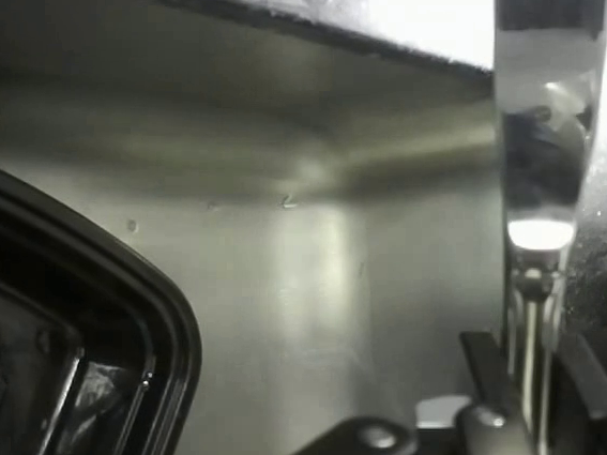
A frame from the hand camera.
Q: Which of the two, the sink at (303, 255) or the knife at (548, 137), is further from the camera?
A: the sink
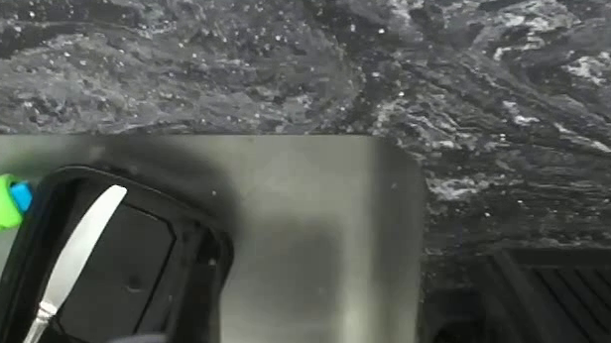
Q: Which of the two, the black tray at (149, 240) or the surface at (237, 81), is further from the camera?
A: the black tray at (149, 240)
